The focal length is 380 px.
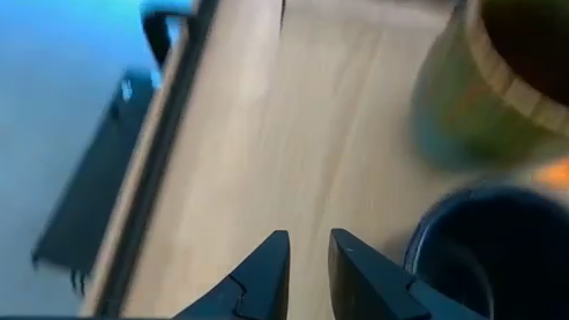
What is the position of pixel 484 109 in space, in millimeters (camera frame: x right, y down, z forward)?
(97, -24, 184)

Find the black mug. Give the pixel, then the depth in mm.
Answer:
(503, 262), 222 mm

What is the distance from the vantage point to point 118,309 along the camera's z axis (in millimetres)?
341

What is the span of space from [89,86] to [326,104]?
1266mm

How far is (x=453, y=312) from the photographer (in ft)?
0.195

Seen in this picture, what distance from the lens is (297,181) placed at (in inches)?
10.19

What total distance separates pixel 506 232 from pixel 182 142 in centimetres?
32.4

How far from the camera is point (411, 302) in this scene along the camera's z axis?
6.3cm

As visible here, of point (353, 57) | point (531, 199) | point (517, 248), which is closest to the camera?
point (531, 199)

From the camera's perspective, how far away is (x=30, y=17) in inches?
54.58

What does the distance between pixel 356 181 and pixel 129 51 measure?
1325mm

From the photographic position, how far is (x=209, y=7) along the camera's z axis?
1.532 ft

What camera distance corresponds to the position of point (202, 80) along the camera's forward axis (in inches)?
17.70

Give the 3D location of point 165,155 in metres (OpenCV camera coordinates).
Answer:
(-0.129, -0.005, 0.402)

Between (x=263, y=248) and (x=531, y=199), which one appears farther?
(x=531, y=199)

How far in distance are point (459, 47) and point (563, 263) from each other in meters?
0.119

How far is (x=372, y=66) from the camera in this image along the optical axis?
11.77 inches

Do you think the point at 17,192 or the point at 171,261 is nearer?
the point at 171,261
